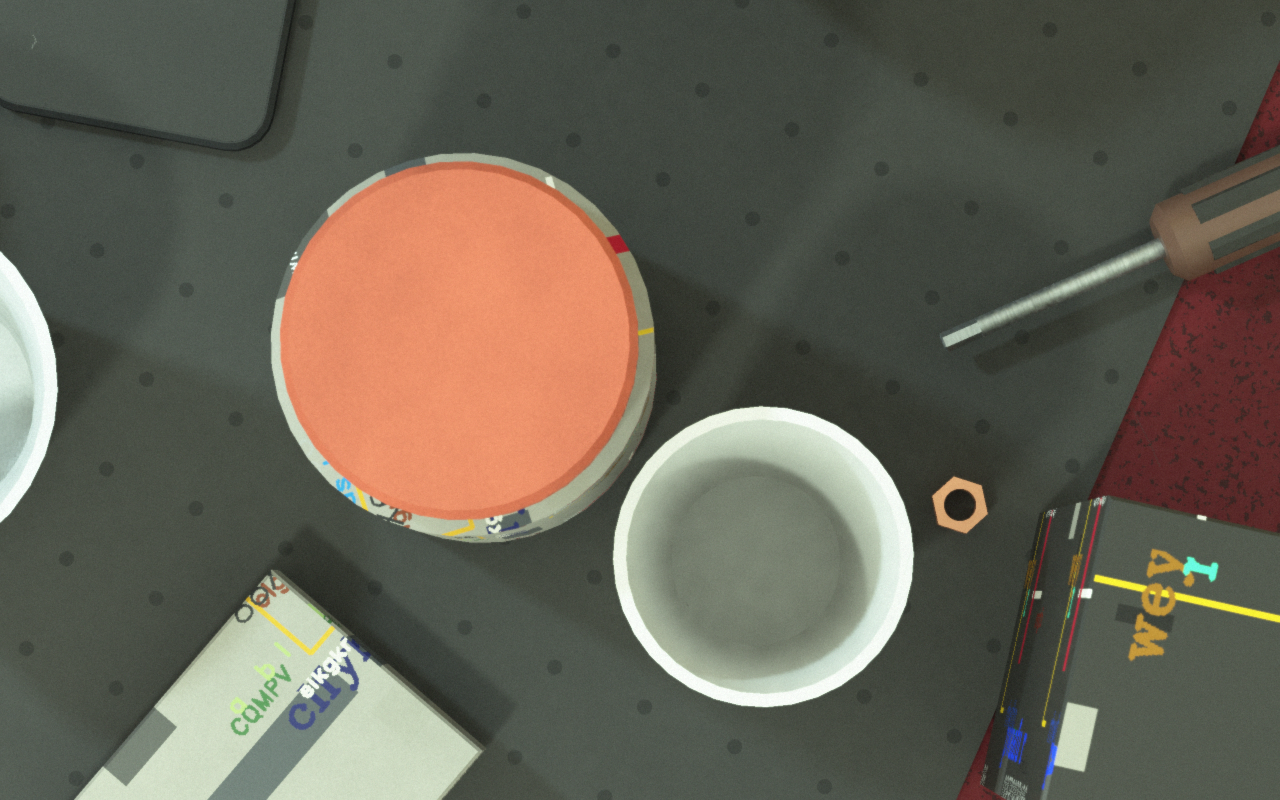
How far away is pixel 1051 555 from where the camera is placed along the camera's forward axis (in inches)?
45.79

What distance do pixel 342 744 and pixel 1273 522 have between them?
24.5 cm

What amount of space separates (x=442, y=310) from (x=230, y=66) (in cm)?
16.5

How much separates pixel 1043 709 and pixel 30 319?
0.26 m

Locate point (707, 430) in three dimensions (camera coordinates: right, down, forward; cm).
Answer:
(1.6, 0.7, 112.9)

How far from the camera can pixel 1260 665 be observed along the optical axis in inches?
40.77

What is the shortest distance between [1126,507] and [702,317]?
0.739 ft

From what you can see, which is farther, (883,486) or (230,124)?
(230,124)

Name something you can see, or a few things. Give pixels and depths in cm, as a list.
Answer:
- nut (976, 497): 123.0 cm
- cup (763, 556): 123.3 cm

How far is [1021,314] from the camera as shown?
1.23 metres

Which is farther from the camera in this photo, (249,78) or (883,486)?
(249,78)

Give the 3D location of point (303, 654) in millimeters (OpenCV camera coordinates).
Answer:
(-84, 64, 1211)

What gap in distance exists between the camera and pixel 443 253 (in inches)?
43.17

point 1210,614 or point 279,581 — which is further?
point 279,581

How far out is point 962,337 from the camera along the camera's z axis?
122.5 cm

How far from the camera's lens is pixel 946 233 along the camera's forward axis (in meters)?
1.24

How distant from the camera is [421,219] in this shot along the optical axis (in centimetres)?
109.7

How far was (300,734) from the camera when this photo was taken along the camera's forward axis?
1210mm
